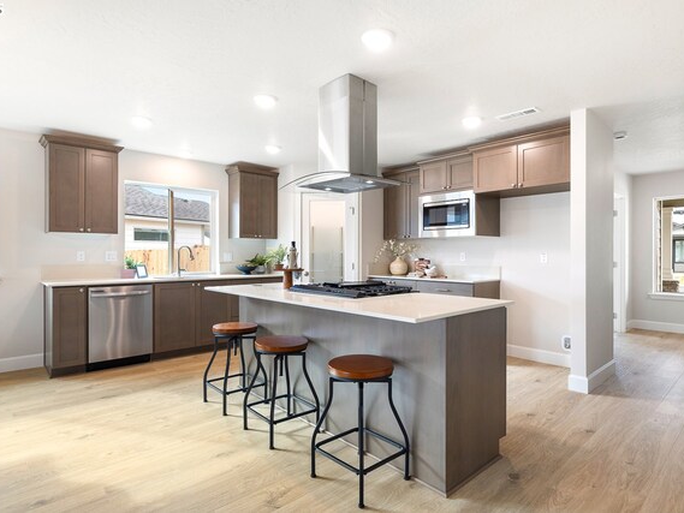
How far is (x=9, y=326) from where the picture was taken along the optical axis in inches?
161

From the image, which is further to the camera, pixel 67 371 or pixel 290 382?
pixel 67 371

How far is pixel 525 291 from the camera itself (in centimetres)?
471

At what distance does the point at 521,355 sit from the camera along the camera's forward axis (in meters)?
4.75

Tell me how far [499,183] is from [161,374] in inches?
155

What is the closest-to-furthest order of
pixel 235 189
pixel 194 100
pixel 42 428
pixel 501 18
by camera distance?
pixel 501 18
pixel 42 428
pixel 194 100
pixel 235 189

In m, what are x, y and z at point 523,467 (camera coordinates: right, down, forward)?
(1.02, 1.19, 2.32)

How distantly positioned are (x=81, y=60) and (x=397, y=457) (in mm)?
3065

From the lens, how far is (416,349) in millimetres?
2176

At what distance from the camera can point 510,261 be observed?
484cm

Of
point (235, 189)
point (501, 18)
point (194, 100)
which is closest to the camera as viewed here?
point (501, 18)

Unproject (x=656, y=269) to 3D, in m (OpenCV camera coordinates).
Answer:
(4.87, 0.21, 6.44)

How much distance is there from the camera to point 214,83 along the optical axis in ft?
9.82

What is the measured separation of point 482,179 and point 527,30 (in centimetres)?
222

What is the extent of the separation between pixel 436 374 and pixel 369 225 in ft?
12.4

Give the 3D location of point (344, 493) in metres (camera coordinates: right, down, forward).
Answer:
(0.01, 1.19, 2.07)

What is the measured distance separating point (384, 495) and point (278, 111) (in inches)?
118

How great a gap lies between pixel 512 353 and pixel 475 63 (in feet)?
11.1

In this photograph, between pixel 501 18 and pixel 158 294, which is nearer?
pixel 501 18

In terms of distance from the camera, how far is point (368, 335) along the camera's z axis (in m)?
2.45

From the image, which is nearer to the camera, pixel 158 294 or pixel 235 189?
pixel 158 294

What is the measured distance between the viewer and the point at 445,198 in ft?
16.2

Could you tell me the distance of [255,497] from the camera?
2.02m
